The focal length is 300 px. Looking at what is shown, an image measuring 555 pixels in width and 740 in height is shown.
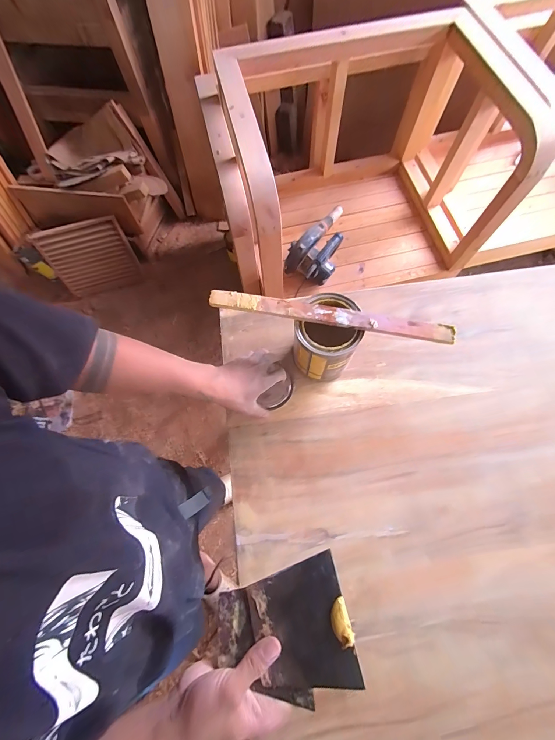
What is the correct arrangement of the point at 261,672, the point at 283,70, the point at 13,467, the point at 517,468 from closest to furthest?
the point at 13,467, the point at 261,672, the point at 517,468, the point at 283,70

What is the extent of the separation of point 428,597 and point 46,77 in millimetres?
2139

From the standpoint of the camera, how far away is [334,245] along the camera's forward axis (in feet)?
3.282

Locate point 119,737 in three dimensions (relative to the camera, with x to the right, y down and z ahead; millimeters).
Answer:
(-144, 335, 267)

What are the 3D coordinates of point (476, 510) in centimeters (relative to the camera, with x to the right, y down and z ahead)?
(31.9, 22.5, 47.1)

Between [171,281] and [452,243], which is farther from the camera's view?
[171,281]

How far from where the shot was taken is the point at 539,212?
4.016 feet

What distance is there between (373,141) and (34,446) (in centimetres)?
159.0

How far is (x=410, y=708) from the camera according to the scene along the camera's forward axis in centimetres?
39.9

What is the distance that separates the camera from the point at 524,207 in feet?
4.017

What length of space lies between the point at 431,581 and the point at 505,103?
1181mm

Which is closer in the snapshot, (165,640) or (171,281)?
(165,640)

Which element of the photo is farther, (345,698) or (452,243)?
(452,243)

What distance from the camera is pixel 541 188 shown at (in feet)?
4.183

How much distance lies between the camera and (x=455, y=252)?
1.059 m

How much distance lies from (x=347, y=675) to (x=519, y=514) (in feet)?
1.218

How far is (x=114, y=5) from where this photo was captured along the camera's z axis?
1.106 metres

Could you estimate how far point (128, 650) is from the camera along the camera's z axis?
286 millimetres

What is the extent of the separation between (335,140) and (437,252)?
0.600m

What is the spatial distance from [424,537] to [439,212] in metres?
1.225

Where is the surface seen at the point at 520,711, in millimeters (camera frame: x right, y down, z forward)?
(327, 460, 393)

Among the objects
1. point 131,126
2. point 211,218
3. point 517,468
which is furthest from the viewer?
point 211,218

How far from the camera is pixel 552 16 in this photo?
995 mm
